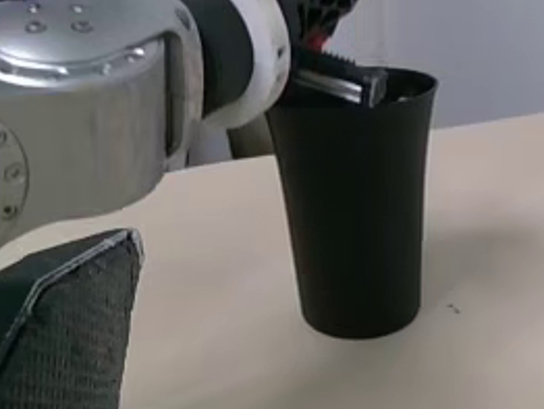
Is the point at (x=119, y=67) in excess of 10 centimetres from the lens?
yes
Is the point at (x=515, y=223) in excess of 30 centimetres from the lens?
yes
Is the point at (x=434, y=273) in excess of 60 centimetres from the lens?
no
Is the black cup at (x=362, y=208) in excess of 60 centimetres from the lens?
no
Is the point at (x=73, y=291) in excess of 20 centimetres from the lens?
no
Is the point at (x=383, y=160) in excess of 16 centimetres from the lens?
yes
